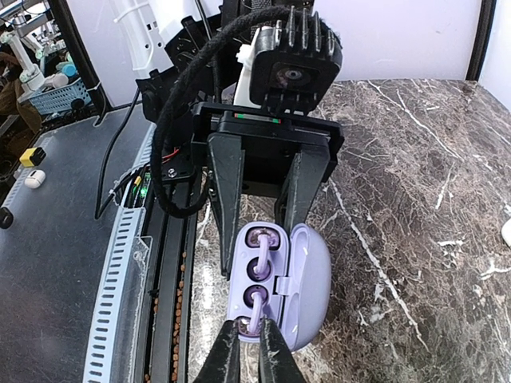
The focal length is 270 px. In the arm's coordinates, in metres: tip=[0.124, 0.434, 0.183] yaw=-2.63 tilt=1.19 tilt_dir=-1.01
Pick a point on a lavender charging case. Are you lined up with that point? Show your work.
Lavender charging case: pixel (295, 287)
Where the gripper would land, going straight down: (258, 347)
Error right in the image ≈ 0.019 m
Error up in the image ≈ 0.022 m
Image right, in the arm's axes = (cos(yaw), sin(yaw)) = (cos(-2.63), sin(-2.63)) = (-0.872, -0.490)
Image up, in the arm's axes = (-sin(yaw), cos(yaw)) = (0.490, -0.872)
Move = error right * image right + error up * image up = 0.019 * (-0.872, -0.490) + 0.022 * (0.490, -0.872) = (-0.006, -0.028) m
Goal = tip + move = (0.124, 0.434) + (-0.006, -0.028) = (0.118, 0.406) m
Distance to move = sqrt((-0.006)^2 + (-0.028)^2) = 0.029 m
Lined up (within 0.02 m)? 0.029 >= 0.02, so no
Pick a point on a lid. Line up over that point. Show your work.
Lid: pixel (309, 274)
Where the gripper would land, going straight down: (258, 347)
Error right in the image ≈ 0.026 m
Error up in the image ≈ 0.026 m
Image right, in the arm's axes = (cos(yaw), sin(yaw)) = (cos(-2.63), sin(-2.63)) = (-0.872, -0.490)
Image up, in the arm's axes = (-sin(yaw), cos(yaw)) = (0.490, -0.872)
Move = error right * image right + error up * image up = 0.026 * (-0.872, -0.490) + 0.026 * (0.490, -0.872) = (-0.010, -0.035) m
Goal = tip + move = (0.124, 0.434) + (-0.010, -0.035) = (0.114, 0.399) m
Distance to move = sqrt((-0.010)^2 + (-0.035)^2) = 0.036 m
Already lined up (within 0.02 m)? 0.036 >= 0.02, so no
